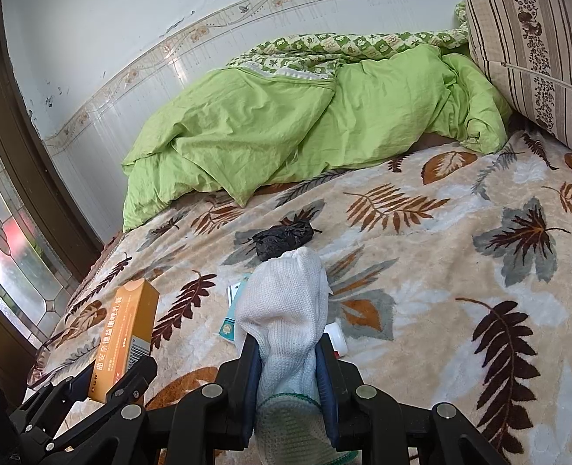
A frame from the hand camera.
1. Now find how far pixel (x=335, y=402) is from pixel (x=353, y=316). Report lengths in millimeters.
186 mm
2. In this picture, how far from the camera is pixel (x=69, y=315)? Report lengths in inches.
18.3 in
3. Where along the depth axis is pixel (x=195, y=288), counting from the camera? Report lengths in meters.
0.373 m
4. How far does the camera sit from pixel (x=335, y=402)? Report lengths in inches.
2.6 in
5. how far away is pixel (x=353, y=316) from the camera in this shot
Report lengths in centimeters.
24.3 cm
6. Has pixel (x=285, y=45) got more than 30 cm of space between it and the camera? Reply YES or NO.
YES
